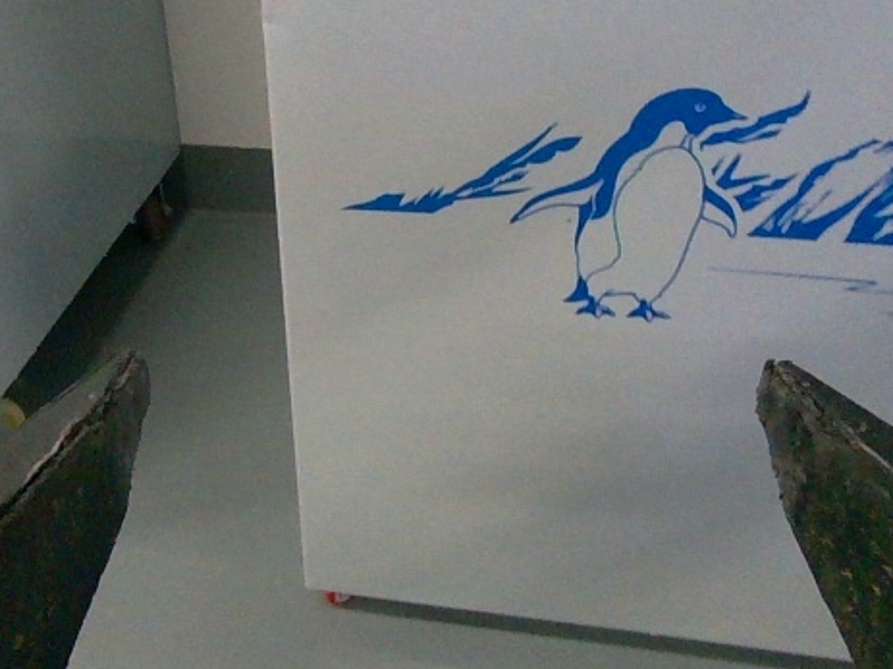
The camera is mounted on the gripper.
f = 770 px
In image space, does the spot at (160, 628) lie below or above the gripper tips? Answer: Below.
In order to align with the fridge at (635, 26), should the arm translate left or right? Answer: Right.
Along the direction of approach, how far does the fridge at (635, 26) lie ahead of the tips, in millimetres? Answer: 231 mm.
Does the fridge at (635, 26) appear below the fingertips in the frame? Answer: No.
